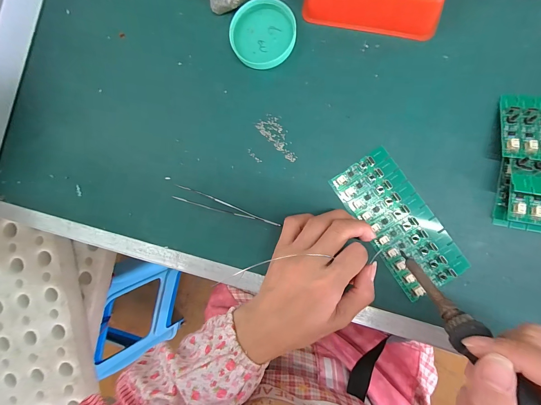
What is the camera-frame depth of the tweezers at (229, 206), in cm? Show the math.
Edges: (176, 185), (277, 226)
Physical size across the view ≈ 11.4 cm
Size in pixels = √((277 - 176)² + (226 - 185)²) = 109 px
Focal length ≈ 270 px
Depth = focal length · physical size / size in pixels = 270 · 11.4 / 109 = 28.2 cm
